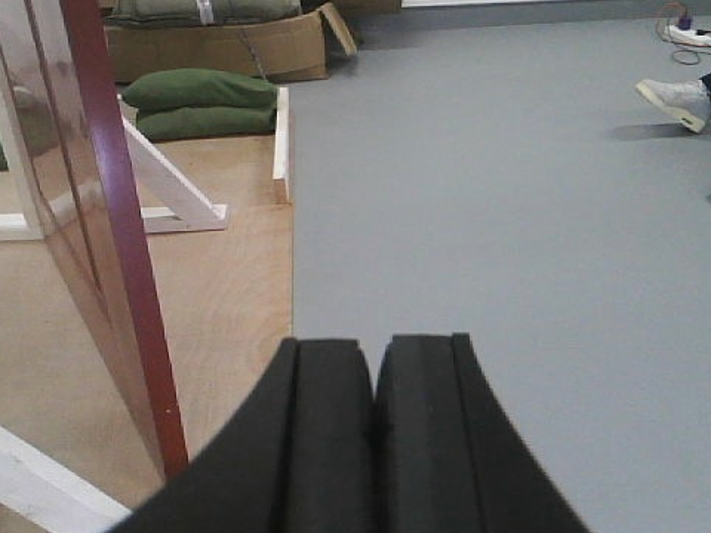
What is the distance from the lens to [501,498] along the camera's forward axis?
0.090m

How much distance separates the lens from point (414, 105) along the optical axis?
2488 mm

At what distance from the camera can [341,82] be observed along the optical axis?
2701mm

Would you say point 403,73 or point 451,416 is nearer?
point 451,416

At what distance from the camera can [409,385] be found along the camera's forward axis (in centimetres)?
11.2

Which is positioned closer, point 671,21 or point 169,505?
point 169,505

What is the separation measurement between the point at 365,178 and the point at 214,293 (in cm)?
63.3

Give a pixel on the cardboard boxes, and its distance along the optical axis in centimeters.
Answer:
(219, 45), 257.8 centimeters

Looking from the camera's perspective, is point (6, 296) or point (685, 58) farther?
point (685, 58)

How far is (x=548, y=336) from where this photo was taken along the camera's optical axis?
1491mm

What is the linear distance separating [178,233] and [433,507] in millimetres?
1809

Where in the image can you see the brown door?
(116, 221)

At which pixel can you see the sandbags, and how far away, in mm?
(197, 92), 2218 mm

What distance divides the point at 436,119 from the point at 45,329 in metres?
1.382

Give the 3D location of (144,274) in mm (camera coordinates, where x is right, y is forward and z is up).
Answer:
(-272, 960, -10)

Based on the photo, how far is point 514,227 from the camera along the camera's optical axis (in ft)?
6.008

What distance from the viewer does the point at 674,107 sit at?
216.2 cm

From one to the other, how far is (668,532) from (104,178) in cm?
94.5

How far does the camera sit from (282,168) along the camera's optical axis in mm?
1941

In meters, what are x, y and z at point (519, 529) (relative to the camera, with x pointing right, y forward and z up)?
(0.018, 0.085, -0.029)
